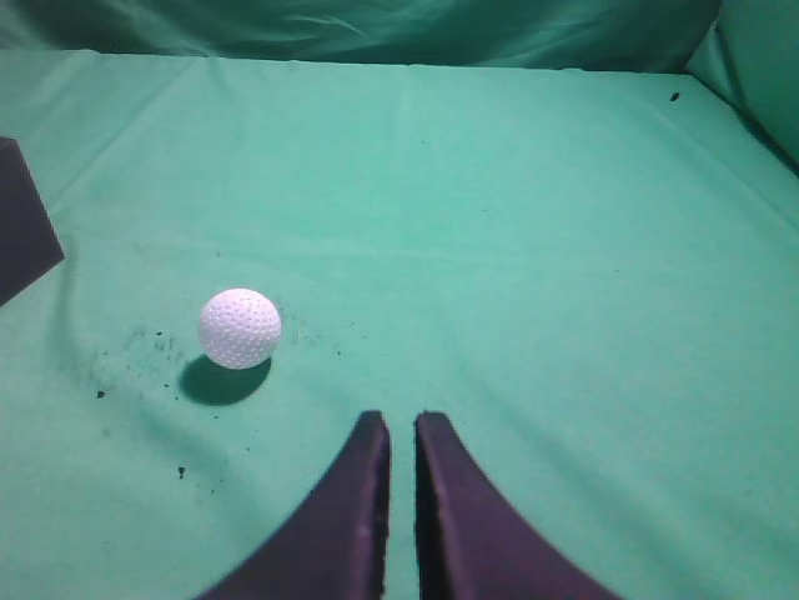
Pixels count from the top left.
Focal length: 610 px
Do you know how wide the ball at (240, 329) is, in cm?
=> 3.8 cm
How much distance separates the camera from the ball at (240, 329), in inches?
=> 11.1 in
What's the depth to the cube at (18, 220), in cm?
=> 34.1 cm
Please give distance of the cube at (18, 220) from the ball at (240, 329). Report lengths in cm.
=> 15.9 cm
